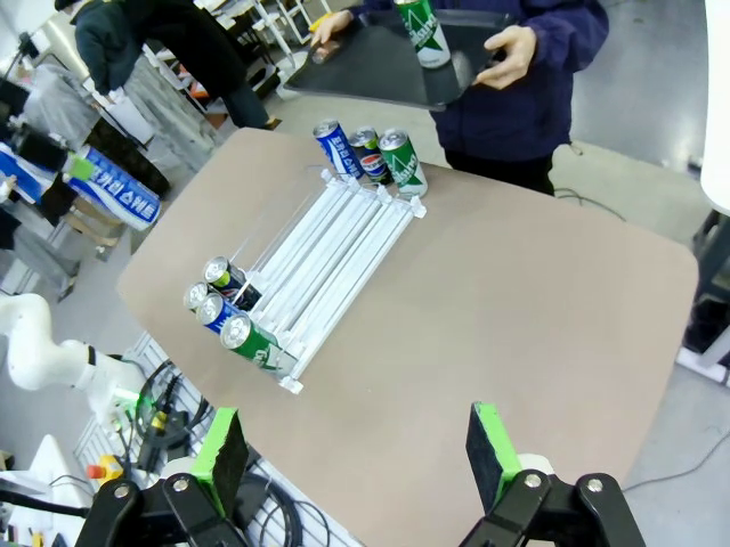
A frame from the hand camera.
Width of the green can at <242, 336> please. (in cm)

4.6 cm.

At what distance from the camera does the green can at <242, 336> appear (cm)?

54.5 cm.

